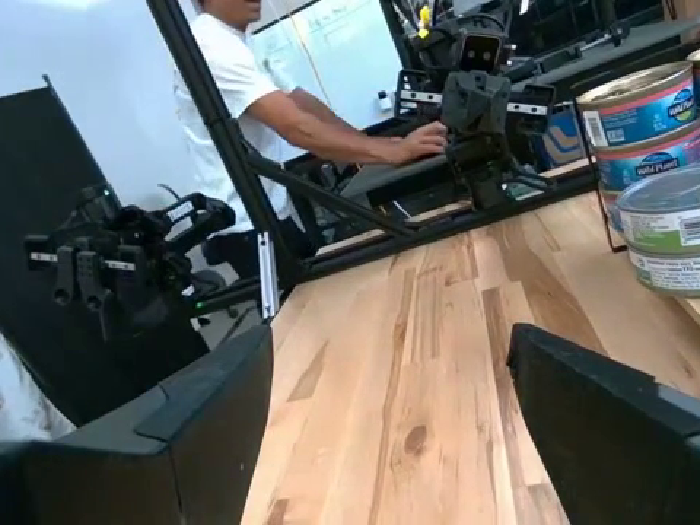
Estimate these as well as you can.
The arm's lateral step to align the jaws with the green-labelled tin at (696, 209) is 20.4 centimetres to the right.
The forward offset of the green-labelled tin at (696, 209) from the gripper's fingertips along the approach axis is 19.2 centimetres.
